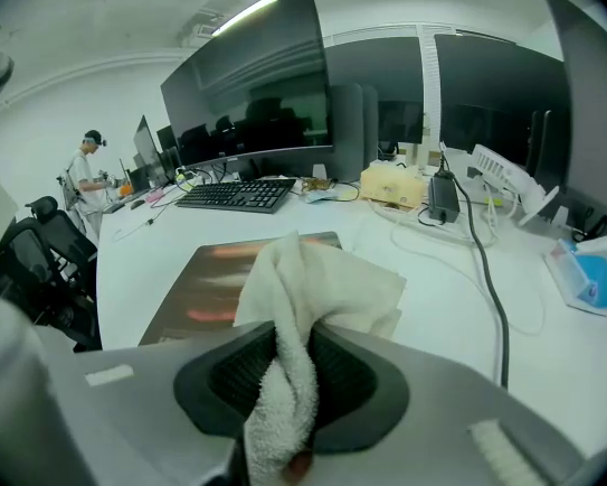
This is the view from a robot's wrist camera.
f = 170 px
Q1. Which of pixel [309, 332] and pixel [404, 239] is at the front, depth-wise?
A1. Pixel [309, 332].

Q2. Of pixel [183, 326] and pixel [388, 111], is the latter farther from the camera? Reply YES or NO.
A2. YES.

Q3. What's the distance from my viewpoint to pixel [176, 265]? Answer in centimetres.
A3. 22.0 centimeters.

